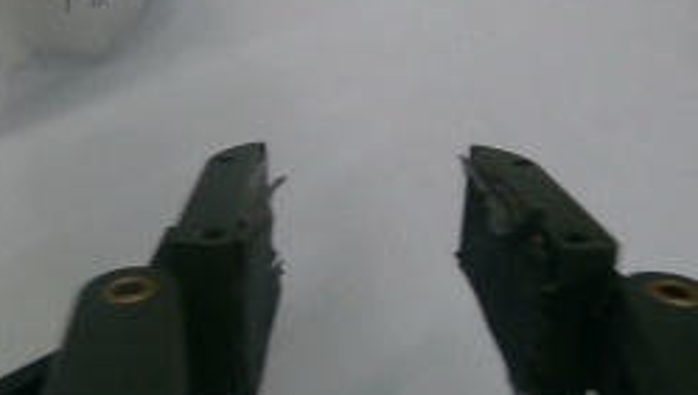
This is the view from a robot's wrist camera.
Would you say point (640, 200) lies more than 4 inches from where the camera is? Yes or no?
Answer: yes
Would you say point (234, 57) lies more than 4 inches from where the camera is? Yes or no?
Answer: yes
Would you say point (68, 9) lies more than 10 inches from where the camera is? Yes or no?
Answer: no
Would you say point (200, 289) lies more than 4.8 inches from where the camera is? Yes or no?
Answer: no
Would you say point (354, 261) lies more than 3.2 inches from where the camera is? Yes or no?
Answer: yes
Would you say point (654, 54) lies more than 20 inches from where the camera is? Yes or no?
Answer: no
